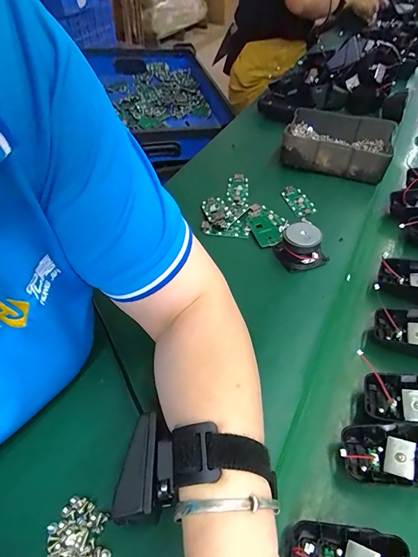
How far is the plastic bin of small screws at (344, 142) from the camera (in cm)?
52.7
